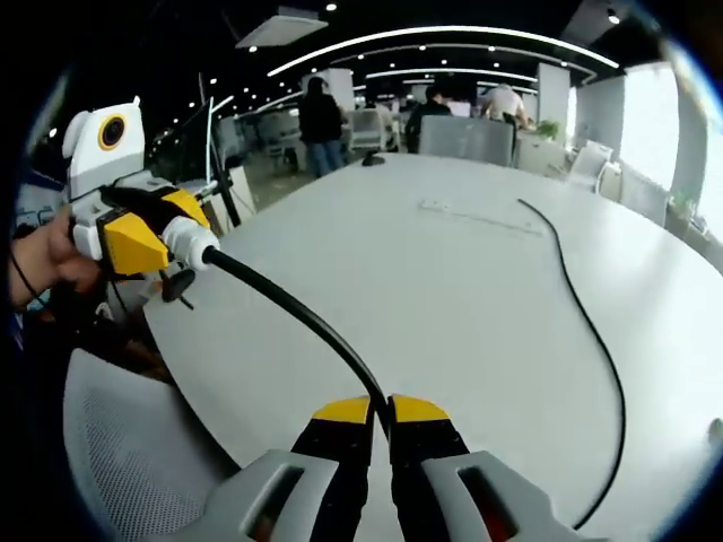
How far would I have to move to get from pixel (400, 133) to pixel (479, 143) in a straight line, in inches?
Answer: Approximately 98.0 in.
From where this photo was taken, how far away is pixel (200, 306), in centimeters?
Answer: Approximately 35.4 cm.
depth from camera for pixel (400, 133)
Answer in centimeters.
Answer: Approximately 289.7 cm.
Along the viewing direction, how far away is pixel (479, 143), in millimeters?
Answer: Approximately 877 mm.
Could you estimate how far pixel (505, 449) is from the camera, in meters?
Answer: Approximately 0.154 m.
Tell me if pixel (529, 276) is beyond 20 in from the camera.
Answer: No.
